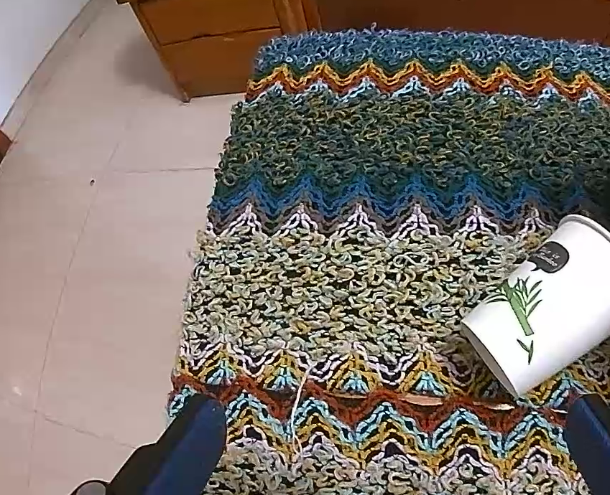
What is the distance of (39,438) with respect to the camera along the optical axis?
3.341 ft

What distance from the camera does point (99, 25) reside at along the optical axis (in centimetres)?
194.5

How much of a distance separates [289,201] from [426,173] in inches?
3.92

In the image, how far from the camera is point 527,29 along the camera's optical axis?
1.014 metres

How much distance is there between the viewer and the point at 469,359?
9.38 inches

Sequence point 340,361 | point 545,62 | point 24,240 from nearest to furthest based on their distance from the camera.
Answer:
point 340,361 < point 545,62 < point 24,240

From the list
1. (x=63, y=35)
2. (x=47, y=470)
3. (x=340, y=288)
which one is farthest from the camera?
(x=63, y=35)

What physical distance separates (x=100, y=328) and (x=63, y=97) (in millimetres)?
1193

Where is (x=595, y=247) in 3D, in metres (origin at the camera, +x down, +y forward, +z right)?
(-0.002, 0.181, 0.140)

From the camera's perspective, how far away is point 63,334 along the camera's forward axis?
3.714 ft

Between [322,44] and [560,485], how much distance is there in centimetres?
40.6

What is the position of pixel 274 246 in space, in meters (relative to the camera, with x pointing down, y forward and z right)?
(-0.001, 0.302, -0.021)

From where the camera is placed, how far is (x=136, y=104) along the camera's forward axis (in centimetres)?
149.0

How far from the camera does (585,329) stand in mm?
180

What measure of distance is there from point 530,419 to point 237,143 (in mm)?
297

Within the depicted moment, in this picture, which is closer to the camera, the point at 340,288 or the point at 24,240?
the point at 340,288

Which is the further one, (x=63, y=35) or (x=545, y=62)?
(x=63, y=35)

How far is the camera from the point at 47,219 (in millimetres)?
1354

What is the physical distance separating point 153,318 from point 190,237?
0.763 feet

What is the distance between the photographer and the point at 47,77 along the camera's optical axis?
5.974 feet

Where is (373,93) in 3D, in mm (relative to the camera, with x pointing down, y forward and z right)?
(-128, 347, 52)

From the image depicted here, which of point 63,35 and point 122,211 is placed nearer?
point 122,211

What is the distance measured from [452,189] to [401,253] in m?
0.060
